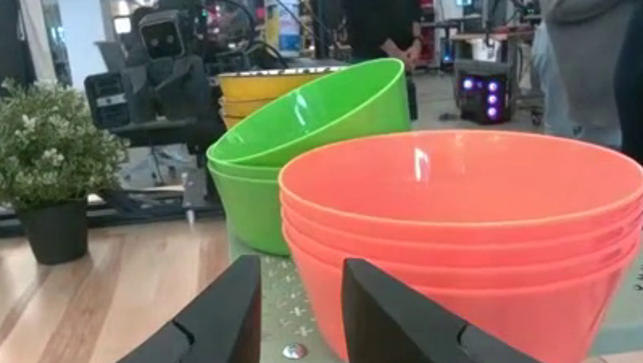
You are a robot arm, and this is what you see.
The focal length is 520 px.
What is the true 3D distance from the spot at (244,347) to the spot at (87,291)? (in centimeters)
Straight line: 53.3 cm.

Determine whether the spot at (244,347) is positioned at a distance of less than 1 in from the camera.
No

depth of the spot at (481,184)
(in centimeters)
About 23.7 cm from the camera.

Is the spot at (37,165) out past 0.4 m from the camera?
Yes

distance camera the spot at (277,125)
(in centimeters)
Estimated at 36.0 cm.

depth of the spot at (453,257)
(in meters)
Maybe 0.143 m.

